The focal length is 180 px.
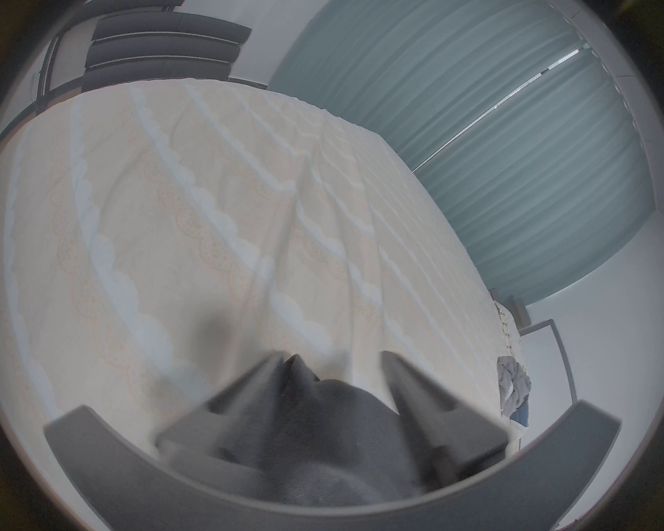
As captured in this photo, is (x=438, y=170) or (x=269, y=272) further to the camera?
(x=438, y=170)

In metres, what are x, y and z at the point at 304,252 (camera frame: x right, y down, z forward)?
(-0.021, -0.011, 0.143)

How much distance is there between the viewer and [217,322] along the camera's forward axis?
0.269 feet

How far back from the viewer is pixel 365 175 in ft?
1.111

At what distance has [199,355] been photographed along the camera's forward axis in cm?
6.9

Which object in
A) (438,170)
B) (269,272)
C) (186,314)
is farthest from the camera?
(438,170)

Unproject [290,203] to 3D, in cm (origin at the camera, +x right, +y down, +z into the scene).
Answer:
(-3.6, -5.7, 15.6)

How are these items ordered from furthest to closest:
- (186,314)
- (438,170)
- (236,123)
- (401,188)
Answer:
(438,170) > (401,188) > (236,123) > (186,314)

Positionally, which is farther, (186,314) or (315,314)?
(315,314)

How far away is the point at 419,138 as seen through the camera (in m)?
1.058

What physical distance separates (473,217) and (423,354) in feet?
4.834

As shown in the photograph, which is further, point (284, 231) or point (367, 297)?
point (367, 297)

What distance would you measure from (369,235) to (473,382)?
0.368 meters

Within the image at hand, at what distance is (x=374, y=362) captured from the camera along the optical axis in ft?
0.459

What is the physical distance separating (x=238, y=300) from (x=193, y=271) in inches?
1.19

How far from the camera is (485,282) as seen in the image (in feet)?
4.439

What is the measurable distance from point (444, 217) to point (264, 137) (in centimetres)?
110.4

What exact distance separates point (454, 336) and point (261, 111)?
50.0cm

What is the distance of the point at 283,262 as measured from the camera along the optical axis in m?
0.125

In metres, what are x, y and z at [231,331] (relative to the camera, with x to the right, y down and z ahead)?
(-0.052, 0.035, 0.085)

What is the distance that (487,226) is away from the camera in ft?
3.679

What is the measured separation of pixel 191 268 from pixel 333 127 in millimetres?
492

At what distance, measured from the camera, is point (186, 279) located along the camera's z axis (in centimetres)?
8.0
